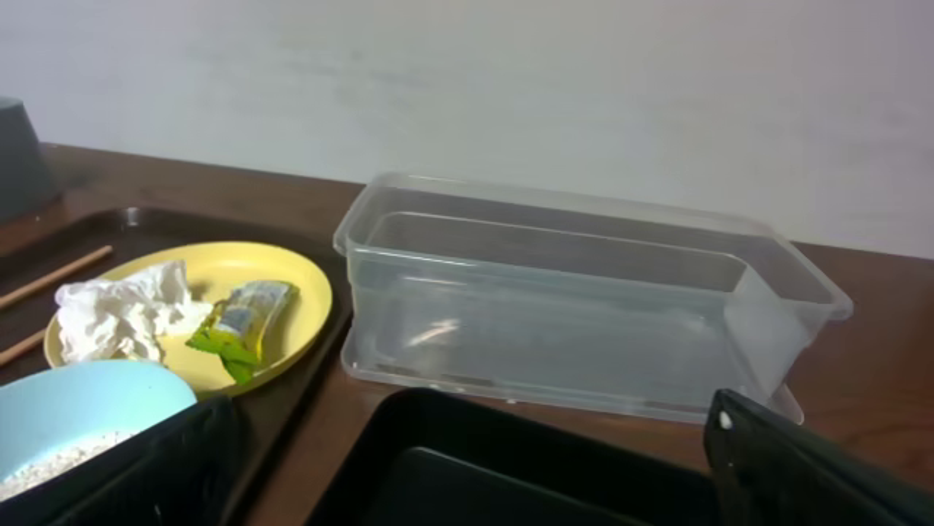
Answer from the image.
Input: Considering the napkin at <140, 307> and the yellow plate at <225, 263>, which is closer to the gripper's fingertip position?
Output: The napkin
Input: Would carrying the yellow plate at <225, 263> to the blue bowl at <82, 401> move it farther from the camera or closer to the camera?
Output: Closer
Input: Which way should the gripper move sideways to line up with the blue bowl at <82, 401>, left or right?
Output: Left
